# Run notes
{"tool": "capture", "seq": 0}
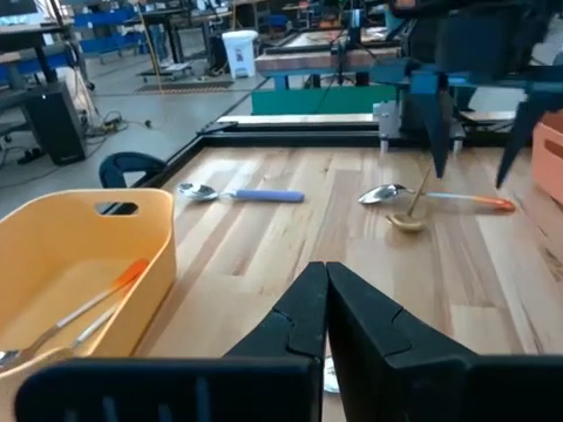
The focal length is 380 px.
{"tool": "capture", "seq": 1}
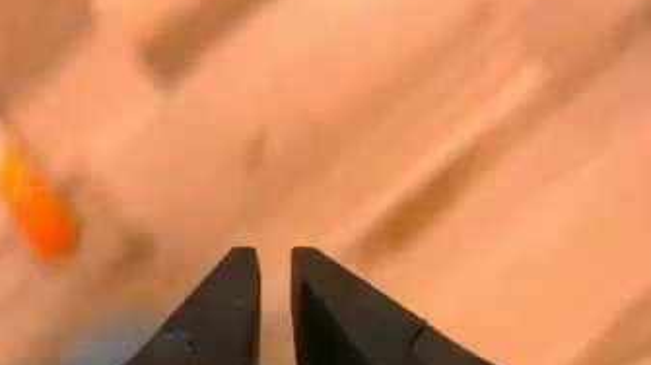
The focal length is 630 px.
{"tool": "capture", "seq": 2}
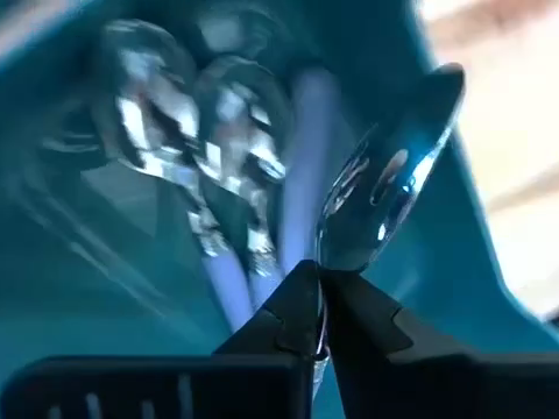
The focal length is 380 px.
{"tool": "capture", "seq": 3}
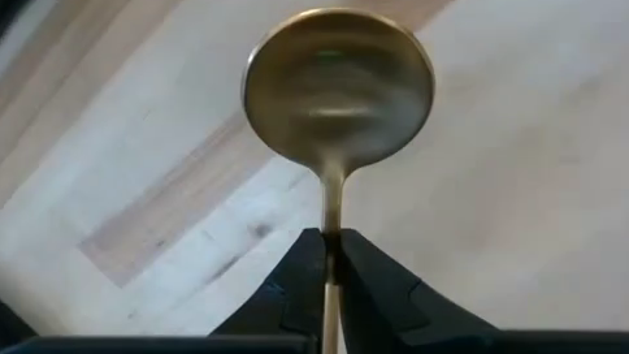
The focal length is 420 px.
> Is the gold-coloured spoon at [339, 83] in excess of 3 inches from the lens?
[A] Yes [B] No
A
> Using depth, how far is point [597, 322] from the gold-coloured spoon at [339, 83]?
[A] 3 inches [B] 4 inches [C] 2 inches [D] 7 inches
B
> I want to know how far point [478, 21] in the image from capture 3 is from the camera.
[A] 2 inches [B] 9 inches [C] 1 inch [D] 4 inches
D
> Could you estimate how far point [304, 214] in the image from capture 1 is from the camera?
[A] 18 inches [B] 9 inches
B
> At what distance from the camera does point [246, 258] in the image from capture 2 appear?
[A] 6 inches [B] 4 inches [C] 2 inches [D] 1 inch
A
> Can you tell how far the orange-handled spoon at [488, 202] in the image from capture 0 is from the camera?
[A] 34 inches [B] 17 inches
B
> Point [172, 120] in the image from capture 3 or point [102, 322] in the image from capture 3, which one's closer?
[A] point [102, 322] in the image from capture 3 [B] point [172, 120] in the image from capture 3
B
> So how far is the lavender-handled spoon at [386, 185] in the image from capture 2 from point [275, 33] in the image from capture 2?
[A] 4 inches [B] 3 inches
B
